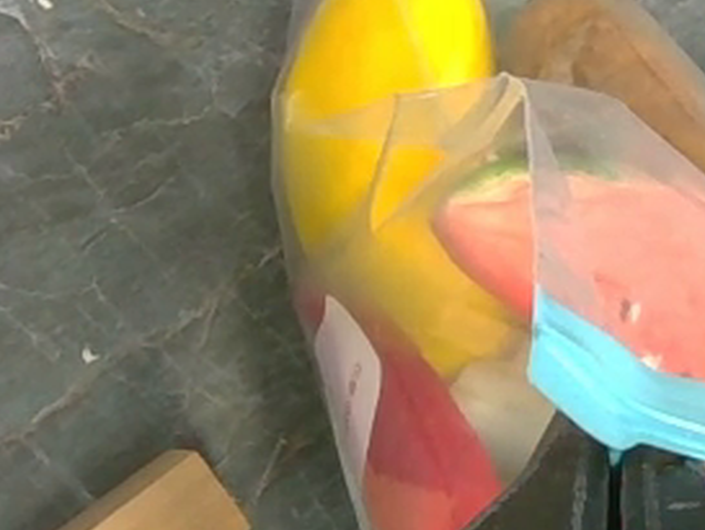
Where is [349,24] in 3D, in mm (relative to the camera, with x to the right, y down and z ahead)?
(1, -59, 281)

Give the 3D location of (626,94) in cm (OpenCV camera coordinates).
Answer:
(6.8, -4.3, 27.4)

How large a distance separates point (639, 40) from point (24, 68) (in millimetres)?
155

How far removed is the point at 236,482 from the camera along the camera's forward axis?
319 mm

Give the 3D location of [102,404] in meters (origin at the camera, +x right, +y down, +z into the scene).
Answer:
(-0.060, 0.035, 0.306)

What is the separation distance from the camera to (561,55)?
0.934 ft

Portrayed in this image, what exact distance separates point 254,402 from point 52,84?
0.319 feet

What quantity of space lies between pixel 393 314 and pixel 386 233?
0.069ft

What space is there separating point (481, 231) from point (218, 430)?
13.6 cm

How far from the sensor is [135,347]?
0.311 meters

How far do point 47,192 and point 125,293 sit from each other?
0.031 m

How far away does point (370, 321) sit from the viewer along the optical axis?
0.233m

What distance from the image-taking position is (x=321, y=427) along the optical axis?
33.1 cm

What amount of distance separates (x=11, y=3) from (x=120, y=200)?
2.14 inches

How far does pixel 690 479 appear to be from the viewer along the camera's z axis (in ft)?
0.333

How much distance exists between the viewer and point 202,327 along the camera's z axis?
319 mm

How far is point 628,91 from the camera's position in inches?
10.81

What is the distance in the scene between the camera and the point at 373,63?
27.3cm
